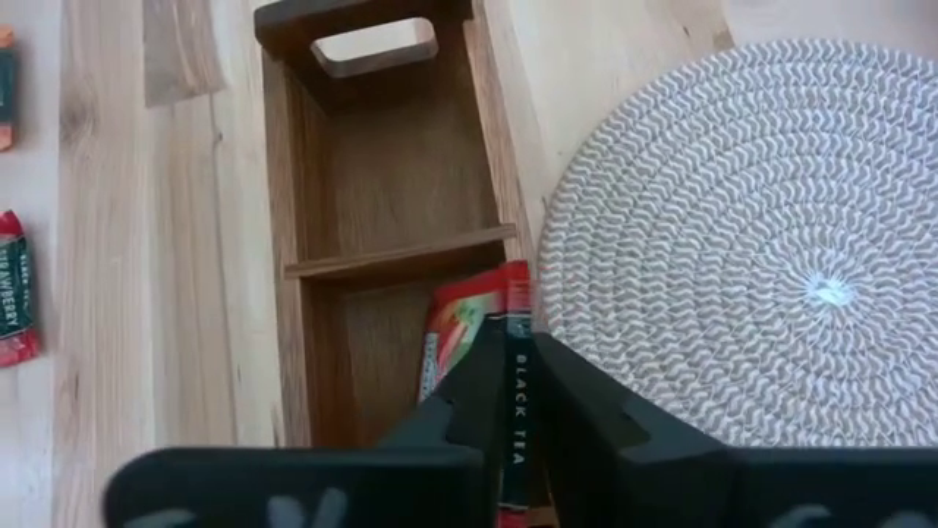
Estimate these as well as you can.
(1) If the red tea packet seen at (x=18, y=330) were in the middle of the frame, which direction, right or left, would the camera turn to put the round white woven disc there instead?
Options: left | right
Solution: right
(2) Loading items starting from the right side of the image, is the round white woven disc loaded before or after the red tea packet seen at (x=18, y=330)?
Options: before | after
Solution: before
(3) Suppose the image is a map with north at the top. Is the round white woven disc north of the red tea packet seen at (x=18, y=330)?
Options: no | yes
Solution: yes
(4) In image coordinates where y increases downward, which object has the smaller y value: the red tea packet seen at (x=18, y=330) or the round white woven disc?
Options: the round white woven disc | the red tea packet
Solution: the round white woven disc
